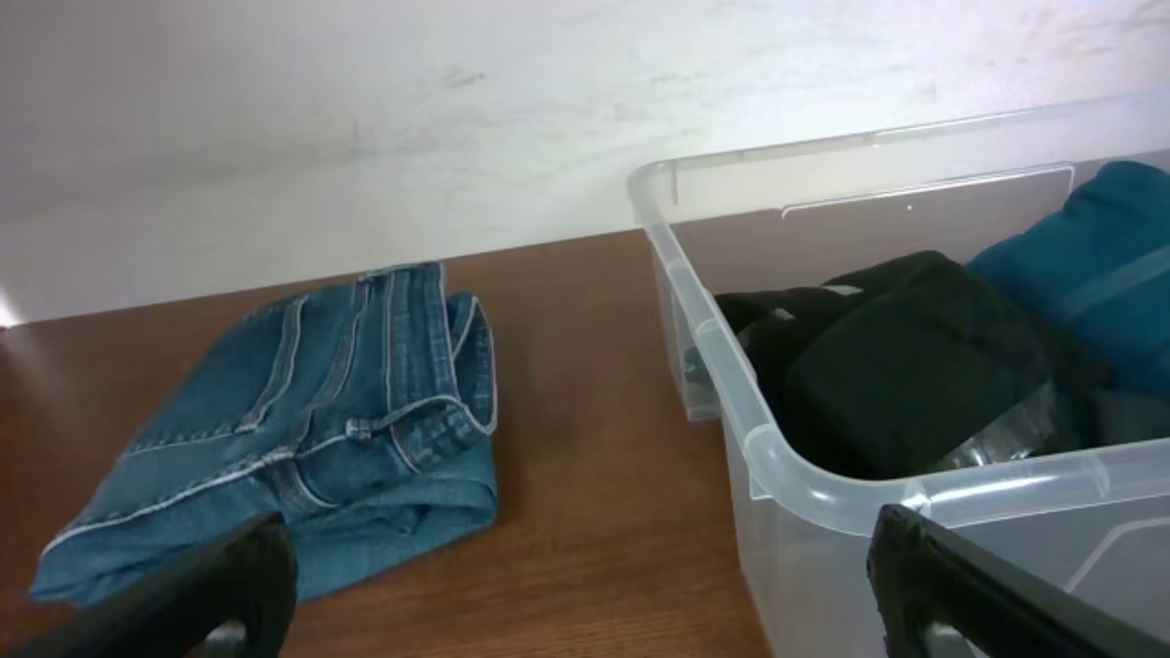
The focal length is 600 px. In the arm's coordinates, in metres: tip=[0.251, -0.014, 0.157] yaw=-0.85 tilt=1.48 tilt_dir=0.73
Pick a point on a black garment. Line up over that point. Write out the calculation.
Black garment: at (900, 357)
Going straight down, the gripper lands: below the image
Offset right in the image ≈ 0.134 m
Offset up in the image ≈ 0.160 m
Image right, in the arm's axes = (cos(yaw), sin(yaw)) = (cos(-0.85), sin(-0.85)) = (0.660, -0.751)
Image up, in the arm's axes = (-sin(yaw), cos(yaw)) = (0.751, 0.660)
Move = offset right × image right + offset up × image up = 0.134 × (0.660, -0.751) + 0.160 × (0.751, 0.660) = (0.209, 0.005) m
New position = tip + move = (0.251, -0.014) + (0.209, 0.005) = (0.460, -0.009) m
Length of the move = √(0.209² + 0.005²) = 0.209 m
Already lined up (within 0.02 m)? 0.209 ≥ 0.02, so no
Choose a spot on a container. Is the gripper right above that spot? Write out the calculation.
Container: at (770, 218)
Going straight down, the gripper lands: below the image
Offset right in the image ≈ 0.107 m
Offset up in the image ≈ 0.287 m
Image right, in the arm's axes = (cos(yaw), sin(yaw)) = (cos(-0.85), sin(-0.85)) = (0.660, -0.751)
Image up, in the arm's axes = (-sin(yaw), cos(yaw)) = (0.751, 0.660)
Move = offset right × image right + offset up × image up = 0.107 × (0.660, -0.751) + 0.287 × (0.751, 0.660) = (0.286, 0.109) m
New position = tip + move = (0.251, -0.014) + (0.286, 0.109) = (0.537, 0.095) m
Length of the move = √(0.286² + 0.109²) = 0.306 m
Lined up (within 0.02 m)? 0.306 ≥ 0.02, so no
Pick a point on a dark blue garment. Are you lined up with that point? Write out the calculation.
Dark blue garment: at (322, 426)
Going straight down, the gripper lands: below the image
Offset right in the image ≈ -0.150 m
Offset up in the image ≈ 0.170 m
Image right, in the arm's axes = (cos(yaw), sin(yaw)) = (cos(-0.85), sin(-0.85)) = (0.660, -0.751)
Image up, in the arm's axes = (-sin(yaw), cos(yaw)) = (0.751, 0.660)
Move = offset right × image right + offset up × image up = -0.150 × (0.660, -0.751) + 0.170 × (0.751, 0.660) = (0.029, 0.225) m
New position = tip + move = (0.251, -0.014) + (0.029, 0.225) = (0.280, 0.211) m
Length of the move = √(0.029² + 0.225²) = 0.227 m
Lined up (within 0.02 m)? 0.227 ≥ 0.02, so no
